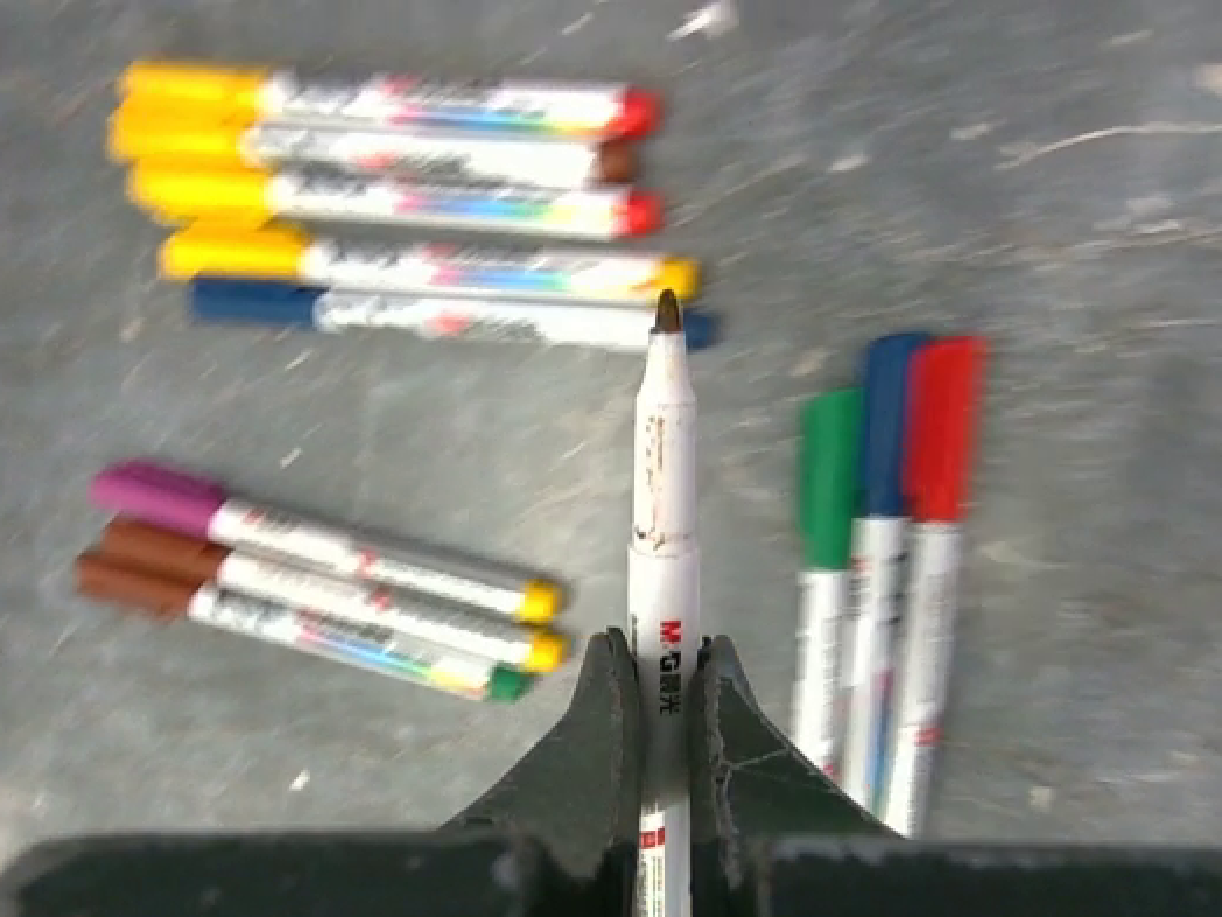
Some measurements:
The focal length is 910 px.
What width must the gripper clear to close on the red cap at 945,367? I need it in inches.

about 0.5 in

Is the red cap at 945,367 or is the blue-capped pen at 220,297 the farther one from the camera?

the blue-capped pen

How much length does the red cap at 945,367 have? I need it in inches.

about 1.6 in

